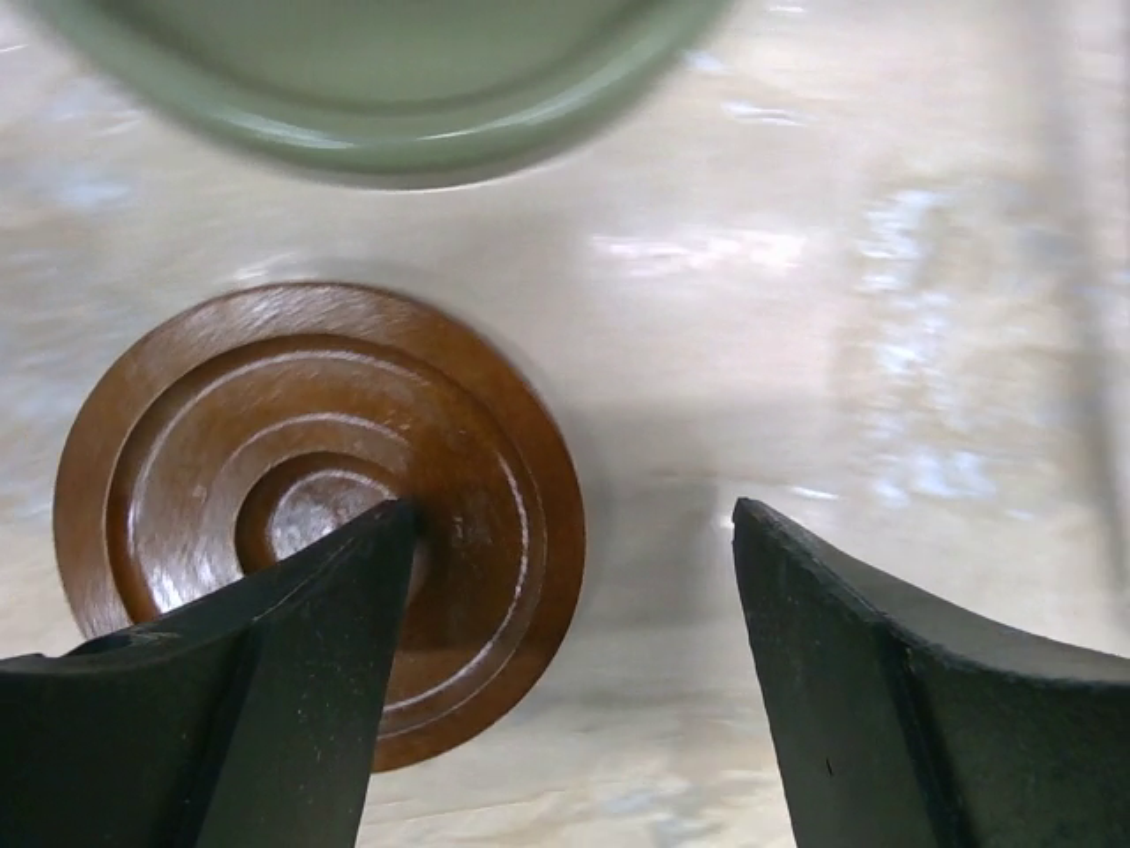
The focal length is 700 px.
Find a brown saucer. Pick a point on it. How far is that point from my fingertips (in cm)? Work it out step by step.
Where the fingertips would meet: at (572, 518), depth ≈ 14.9 cm
Brown saucer: at (276, 410), depth ≈ 14.5 cm
Ahead = object depth - fingertip depth = 14.5 - 14.9 = -0.4 cm
Right of the fingertips ≈ -6.2 cm
Down from the fingertips ≈ -2.3 cm
Distance = √(ahead² + right² + down²) = √((-0.4)² + (-6.2)² + (-2.3)²) = 6.6 cm
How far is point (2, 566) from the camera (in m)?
0.151
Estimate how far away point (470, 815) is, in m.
0.173
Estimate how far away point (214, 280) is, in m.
0.143
